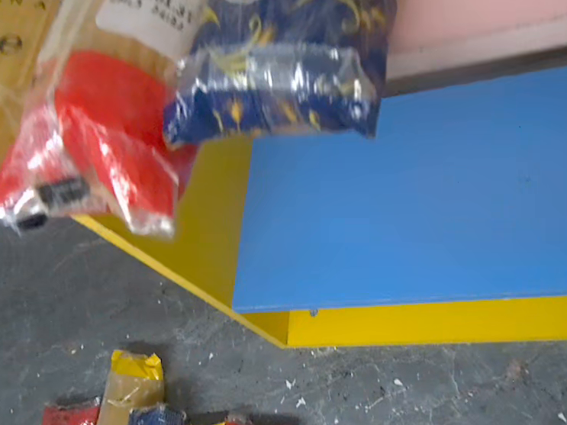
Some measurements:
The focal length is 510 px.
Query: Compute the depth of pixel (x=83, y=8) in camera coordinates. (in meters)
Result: approximately 0.197 meters
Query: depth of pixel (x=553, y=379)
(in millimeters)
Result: approximately 468 millimeters
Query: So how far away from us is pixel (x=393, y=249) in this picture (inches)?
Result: approximately 17.3 inches
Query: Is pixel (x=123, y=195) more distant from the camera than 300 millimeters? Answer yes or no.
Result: no
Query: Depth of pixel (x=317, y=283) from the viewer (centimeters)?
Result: approximately 45.5 centimeters
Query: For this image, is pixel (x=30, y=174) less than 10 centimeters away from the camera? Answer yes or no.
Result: no
